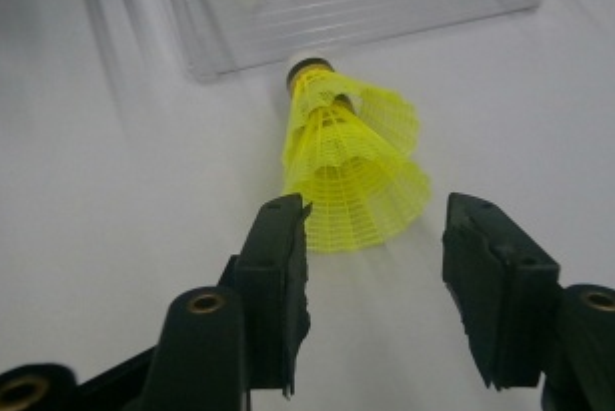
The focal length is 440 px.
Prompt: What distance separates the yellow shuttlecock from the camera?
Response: Roughly 8.5 inches.

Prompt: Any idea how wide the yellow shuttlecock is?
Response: About 2.3 inches across.

